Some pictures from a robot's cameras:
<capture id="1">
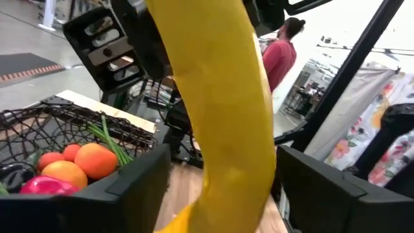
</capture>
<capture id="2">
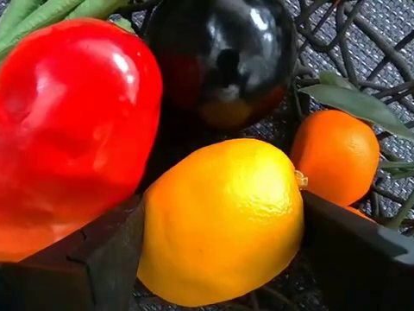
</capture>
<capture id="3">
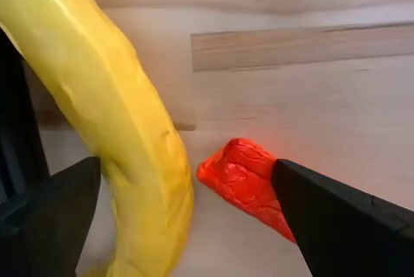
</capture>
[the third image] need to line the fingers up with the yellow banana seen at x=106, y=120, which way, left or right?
Left.
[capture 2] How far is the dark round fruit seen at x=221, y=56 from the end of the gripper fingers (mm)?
About 54 mm.
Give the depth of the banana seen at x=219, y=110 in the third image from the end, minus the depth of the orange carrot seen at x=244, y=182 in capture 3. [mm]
-44 mm.
